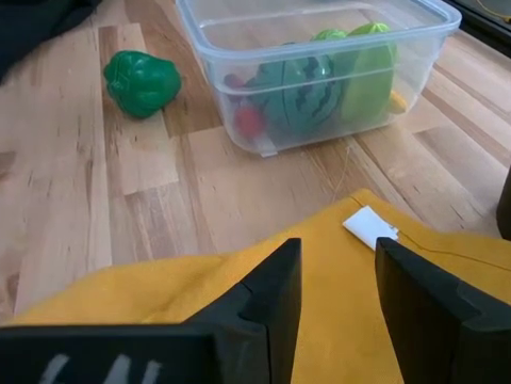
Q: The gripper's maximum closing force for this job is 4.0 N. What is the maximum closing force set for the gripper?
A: 4.0 N
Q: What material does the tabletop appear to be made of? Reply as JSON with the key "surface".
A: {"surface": "wood"}
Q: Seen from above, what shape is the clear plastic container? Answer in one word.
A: Rectangular
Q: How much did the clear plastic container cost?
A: The photo can't show what the container cost.
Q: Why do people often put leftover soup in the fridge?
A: Keeping it cold slows the growth of bacteria, so it stays safe to eat for longer.
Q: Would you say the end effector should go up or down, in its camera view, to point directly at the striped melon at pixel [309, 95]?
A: Up
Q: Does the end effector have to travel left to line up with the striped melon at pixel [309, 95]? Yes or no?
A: Yes
